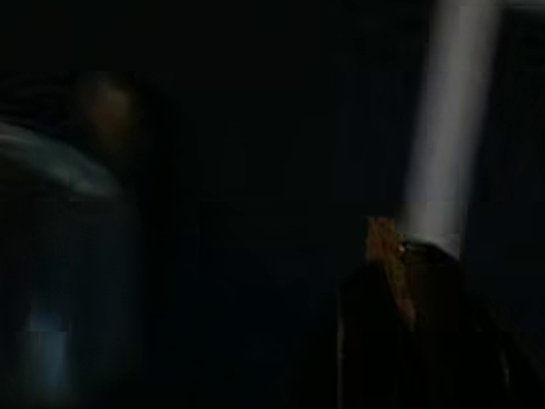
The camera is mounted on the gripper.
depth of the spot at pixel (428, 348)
Maybe 8.1 cm.
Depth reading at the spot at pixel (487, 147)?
Roughly 66.0 cm from the viewpoint.
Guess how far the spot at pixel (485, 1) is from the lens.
Depth: 64.4 cm.
